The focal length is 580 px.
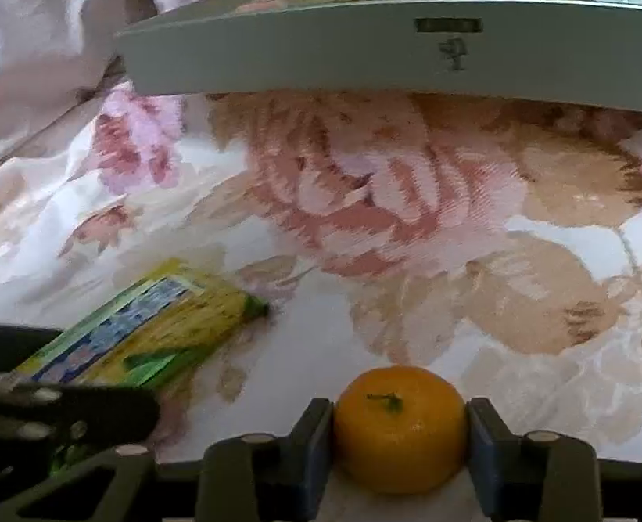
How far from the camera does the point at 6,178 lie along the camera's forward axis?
1.194 ft

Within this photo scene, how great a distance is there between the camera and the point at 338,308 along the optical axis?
213 millimetres

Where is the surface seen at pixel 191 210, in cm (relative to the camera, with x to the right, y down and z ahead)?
(-6.8, -2.7, 29.9)

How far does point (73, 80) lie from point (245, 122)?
0.208m

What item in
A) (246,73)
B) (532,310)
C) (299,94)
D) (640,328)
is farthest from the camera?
(299,94)

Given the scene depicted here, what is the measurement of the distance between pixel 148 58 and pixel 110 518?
246mm

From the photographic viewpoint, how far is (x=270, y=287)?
0.234 metres

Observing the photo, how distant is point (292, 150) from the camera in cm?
28.4

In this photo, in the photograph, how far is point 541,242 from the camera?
0.210m

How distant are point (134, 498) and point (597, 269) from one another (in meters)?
0.176

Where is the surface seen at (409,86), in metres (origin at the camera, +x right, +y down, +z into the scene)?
(0.031, -0.064, 0.203)

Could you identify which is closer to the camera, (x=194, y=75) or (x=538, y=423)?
(x=538, y=423)

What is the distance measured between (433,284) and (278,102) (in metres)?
0.130

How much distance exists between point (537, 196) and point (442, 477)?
13.6 centimetres

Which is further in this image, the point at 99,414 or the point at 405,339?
the point at 405,339

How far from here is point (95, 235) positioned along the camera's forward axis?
0.298m

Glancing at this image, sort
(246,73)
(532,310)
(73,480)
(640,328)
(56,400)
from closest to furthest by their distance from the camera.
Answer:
(73,480)
(56,400)
(640,328)
(532,310)
(246,73)

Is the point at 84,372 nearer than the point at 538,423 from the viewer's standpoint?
No

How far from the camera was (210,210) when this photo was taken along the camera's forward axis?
0.962 ft

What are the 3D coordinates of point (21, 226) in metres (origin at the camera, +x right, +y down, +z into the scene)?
(-0.199, -0.023, 0.346)

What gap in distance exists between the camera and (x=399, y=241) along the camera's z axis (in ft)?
0.768

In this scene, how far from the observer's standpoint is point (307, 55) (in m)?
0.217

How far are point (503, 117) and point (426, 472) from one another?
0.149 m
